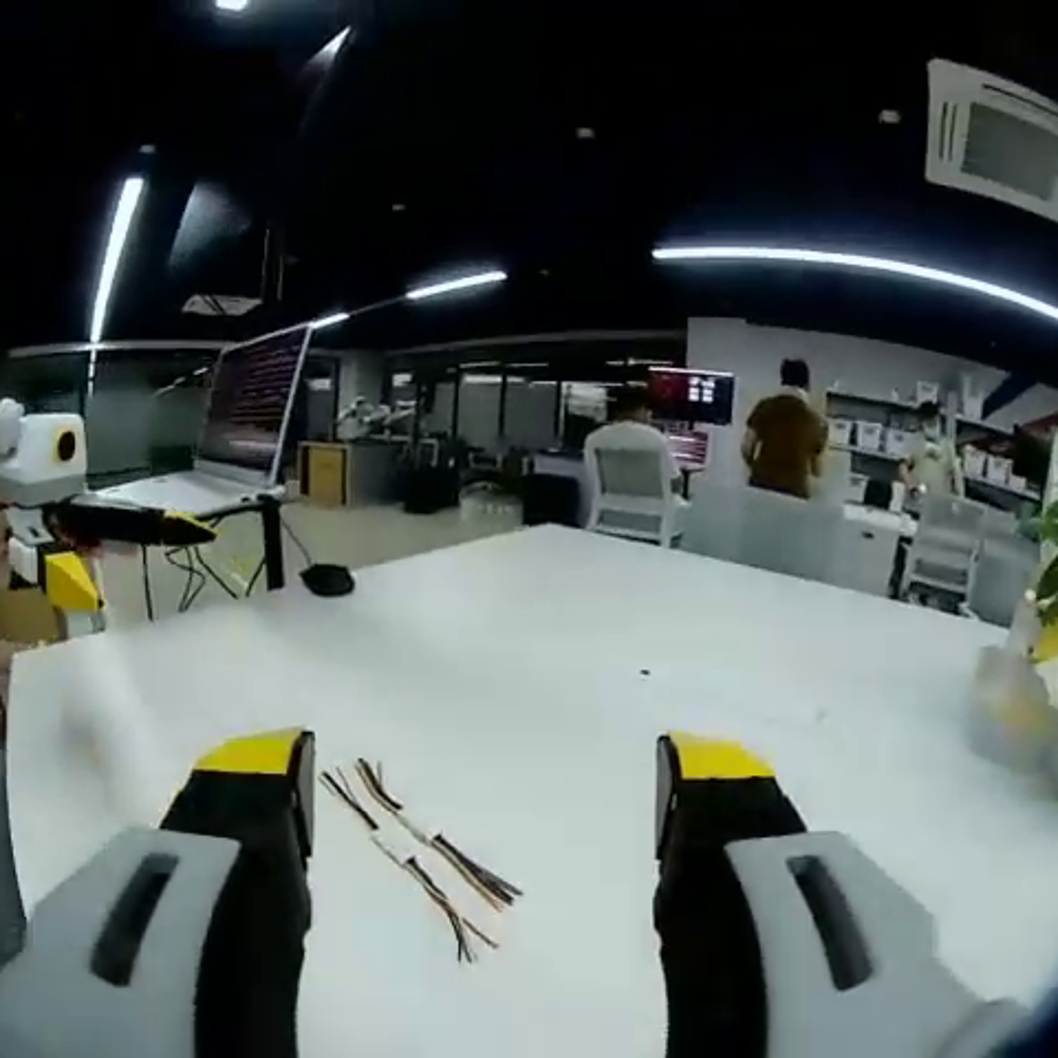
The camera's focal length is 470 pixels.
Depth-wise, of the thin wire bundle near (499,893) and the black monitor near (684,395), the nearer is the thin wire bundle.
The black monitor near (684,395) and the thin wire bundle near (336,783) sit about 336.1 cm from each other.
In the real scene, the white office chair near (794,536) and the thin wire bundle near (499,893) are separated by 114.9 cm, point to point.
